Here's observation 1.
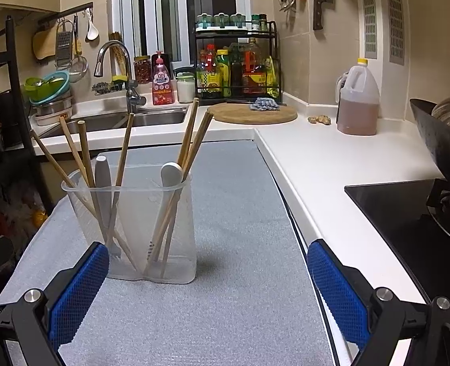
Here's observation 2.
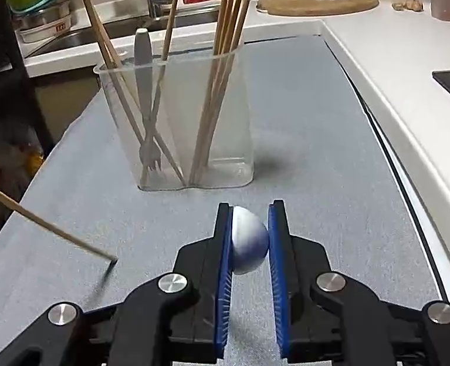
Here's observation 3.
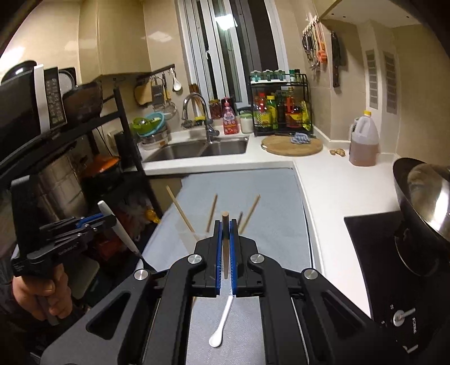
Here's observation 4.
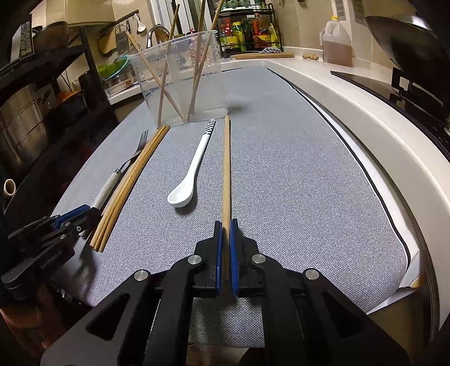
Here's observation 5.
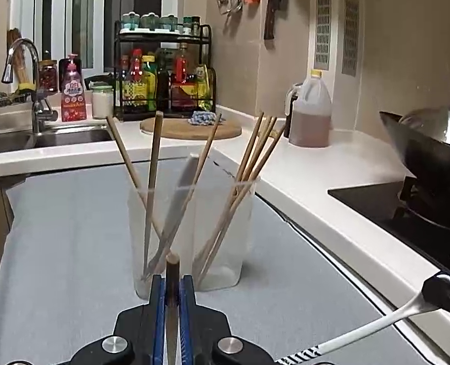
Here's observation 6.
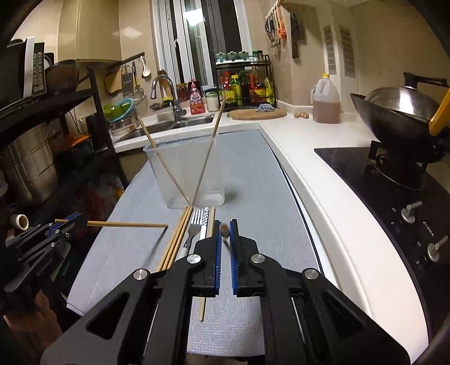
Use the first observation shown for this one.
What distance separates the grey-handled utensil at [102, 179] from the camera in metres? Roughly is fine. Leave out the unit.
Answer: 0.23
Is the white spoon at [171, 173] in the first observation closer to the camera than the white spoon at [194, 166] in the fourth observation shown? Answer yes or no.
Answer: No.
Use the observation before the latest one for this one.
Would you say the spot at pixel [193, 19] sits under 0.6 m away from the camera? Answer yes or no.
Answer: No.
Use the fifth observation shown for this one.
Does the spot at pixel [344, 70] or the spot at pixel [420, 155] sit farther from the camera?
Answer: spot at pixel [344, 70]
